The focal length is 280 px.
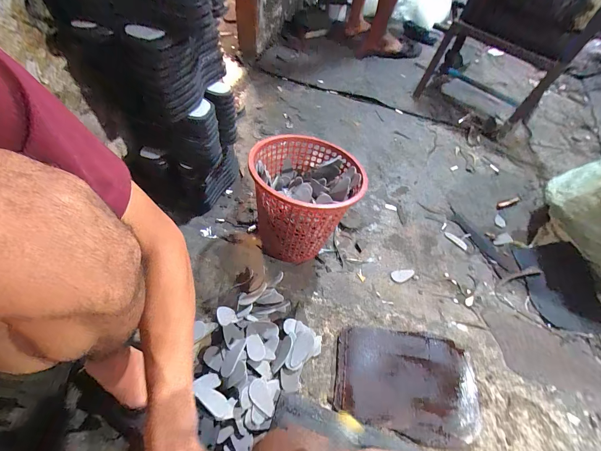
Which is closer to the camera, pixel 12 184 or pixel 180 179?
pixel 12 184

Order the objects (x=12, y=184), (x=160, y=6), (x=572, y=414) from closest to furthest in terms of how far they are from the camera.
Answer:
1. (x=12, y=184)
2. (x=160, y=6)
3. (x=572, y=414)

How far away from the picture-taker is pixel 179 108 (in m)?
0.56

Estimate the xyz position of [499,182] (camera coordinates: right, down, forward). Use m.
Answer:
(0.714, -0.154, 0.995)

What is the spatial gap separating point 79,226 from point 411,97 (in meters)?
1.36

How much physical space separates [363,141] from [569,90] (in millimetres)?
1321

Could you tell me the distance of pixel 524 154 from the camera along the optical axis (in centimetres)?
110.3

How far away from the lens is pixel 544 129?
123.5 centimetres

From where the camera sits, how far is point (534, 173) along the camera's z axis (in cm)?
103.0

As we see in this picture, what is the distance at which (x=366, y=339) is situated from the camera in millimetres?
594

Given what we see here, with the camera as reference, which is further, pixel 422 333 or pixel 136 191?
pixel 422 333

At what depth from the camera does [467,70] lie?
138.0cm

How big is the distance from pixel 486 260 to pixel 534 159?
594 mm

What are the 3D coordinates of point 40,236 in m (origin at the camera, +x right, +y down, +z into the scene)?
(-0.144, 0.006, 0.153)

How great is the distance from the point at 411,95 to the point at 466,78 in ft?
1.25

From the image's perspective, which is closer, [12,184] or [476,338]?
[12,184]

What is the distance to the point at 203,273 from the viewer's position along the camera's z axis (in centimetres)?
63.6

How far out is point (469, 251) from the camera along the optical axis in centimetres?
82.1

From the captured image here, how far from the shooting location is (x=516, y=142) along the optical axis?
3.760 ft

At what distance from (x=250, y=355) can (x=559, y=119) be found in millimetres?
1689

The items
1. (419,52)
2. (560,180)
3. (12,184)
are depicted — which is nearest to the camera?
(12,184)

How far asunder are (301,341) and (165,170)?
533mm

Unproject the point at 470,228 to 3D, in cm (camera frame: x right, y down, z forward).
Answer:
(52.5, 1.0, 85.8)
